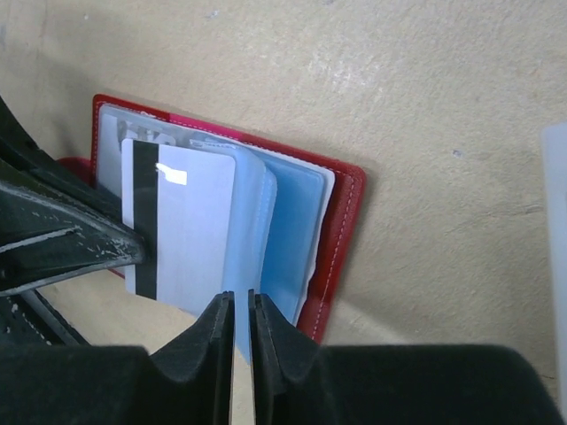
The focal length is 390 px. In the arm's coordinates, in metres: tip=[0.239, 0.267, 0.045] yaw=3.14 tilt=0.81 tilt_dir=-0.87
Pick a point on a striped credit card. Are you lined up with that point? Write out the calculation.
Striped credit card: pixel (184, 226)
Where the gripper would land, going straight down: (276, 266)
Error right in the picture ≈ -0.043 m
Error up in the picture ≈ 0.014 m
Picture right, in the arm's axes = (cos(yaw), sin(yaw)) = (cos(3.14), sin(3.14)) = (-1.000, 0.002)
Picture up, in the arm's axes = (-sin(yaw), cos(yaw)) = (-0.002, -1.000)
Move = error right × picture right + error up × picture up = -0.043 × (-1.000, 0.002) + 0.014 × (-0.002, -1.000) = (0.043, -0.014) m
Target = tip + move = (0.239, 0.267) + (0.043, -0.014) = (0.282, 0.253) m
Length of the move = √(0.043² + (-0.014)²) = 0.045 m
Lined up (within 0.02 m)? 0.045 ≥ 0.02, so no
